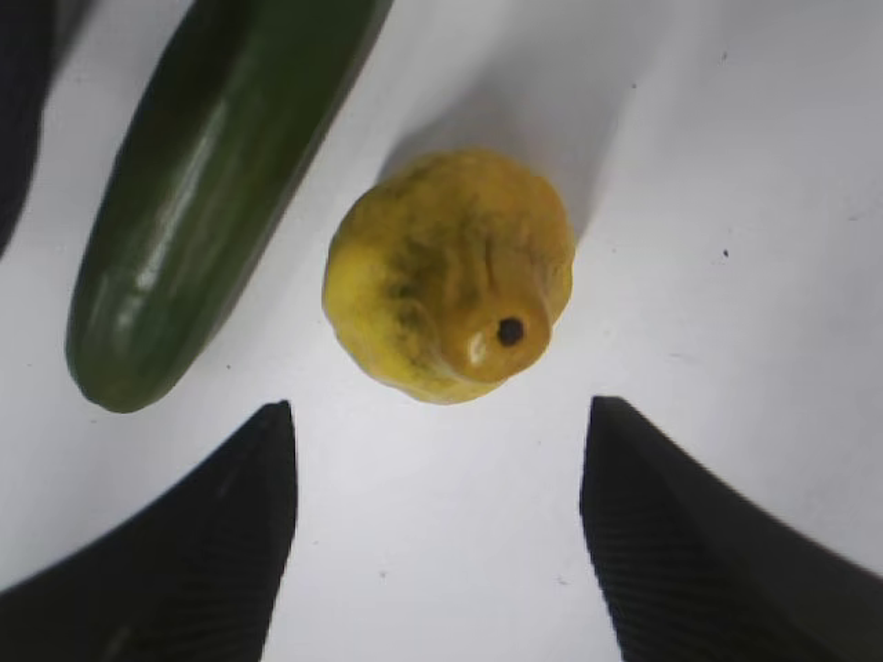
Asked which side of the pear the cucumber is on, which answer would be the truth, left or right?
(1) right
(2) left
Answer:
2
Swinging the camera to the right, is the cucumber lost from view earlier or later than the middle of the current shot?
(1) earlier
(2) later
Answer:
1
